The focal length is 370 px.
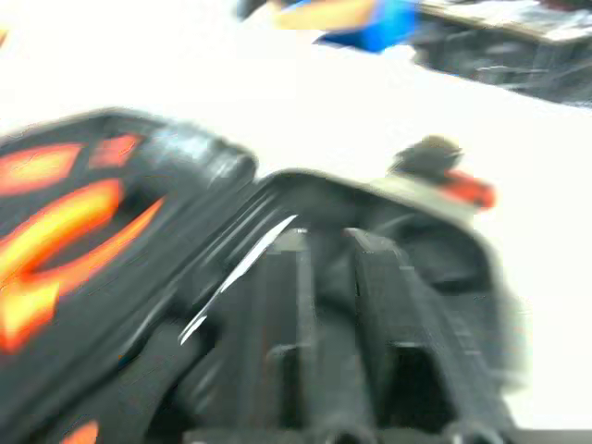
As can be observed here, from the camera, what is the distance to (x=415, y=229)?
19.6 cm

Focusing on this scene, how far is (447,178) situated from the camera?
298mm

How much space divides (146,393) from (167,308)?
3.3 cm

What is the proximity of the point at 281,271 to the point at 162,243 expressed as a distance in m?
0.099

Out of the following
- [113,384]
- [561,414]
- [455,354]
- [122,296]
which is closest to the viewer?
[455,354]

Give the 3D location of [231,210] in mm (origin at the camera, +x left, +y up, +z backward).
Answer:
(32, 6, -184)

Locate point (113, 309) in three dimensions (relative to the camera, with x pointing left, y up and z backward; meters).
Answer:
(0.062, -0.030, -0.125)

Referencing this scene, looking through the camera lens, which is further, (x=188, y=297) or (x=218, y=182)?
(x=218, y=182)

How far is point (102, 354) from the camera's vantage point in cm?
11.2

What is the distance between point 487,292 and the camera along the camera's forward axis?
0.167 meters

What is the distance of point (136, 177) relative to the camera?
0.186 m

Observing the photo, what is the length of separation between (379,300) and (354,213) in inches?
5.51

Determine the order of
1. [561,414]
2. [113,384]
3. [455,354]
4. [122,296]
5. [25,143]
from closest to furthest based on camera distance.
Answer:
[455,354], [113,384], [122,296], [561,414], [25,143]

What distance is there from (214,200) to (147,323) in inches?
2.97

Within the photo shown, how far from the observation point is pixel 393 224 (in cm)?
19.8

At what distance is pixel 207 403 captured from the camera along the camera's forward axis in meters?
0.114

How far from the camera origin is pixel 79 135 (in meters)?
0.202

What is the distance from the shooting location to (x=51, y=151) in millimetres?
188

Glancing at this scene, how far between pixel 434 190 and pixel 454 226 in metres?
0.093

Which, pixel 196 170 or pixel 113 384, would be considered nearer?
pixel 113 384

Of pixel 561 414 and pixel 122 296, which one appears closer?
pixel 122 296

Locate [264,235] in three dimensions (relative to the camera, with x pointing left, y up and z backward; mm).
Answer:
(15, -6, -182)

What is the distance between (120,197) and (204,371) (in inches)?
3.77
